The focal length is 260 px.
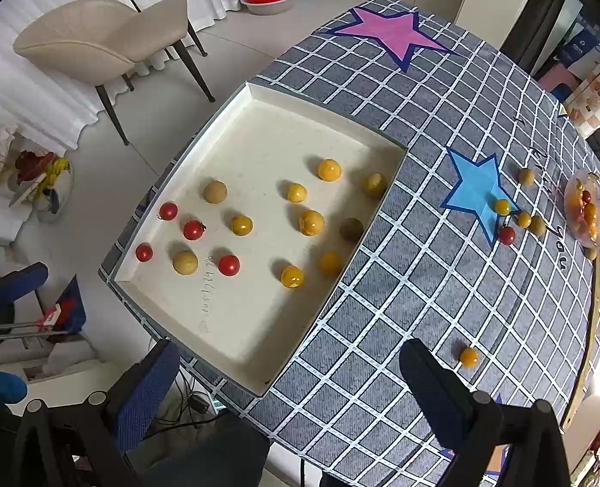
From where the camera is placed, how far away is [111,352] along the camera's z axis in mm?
804

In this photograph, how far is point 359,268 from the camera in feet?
0.854

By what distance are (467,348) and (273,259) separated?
23.6cm

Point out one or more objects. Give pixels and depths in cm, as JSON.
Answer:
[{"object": "grey-checked tablecloth", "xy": [423, 274], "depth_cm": 25.4}, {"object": "stray yellow fruit", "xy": [468, 357], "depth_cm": 22.1}, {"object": "tray", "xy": [252, 381], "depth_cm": 23.2}]

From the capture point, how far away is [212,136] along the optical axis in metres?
0.287

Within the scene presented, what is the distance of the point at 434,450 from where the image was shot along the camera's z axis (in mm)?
208

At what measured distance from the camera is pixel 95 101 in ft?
3.185

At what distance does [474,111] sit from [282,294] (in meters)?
0.379

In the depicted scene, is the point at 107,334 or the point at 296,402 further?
the point at 107,334

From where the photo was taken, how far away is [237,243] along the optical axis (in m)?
0.268

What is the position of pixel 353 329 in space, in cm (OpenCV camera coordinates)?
(5.4, 8.5, 24.8)

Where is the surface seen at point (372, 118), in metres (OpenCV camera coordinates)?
(0.091, -0.158, 0.295)

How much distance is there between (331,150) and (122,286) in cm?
28.2

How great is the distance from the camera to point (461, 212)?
26.5 centimetres

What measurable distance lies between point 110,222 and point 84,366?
608 mm

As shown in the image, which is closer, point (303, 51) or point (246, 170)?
point (246, 170)

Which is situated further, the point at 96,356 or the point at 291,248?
the point at 96,356

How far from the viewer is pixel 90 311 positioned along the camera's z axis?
33.14 inches
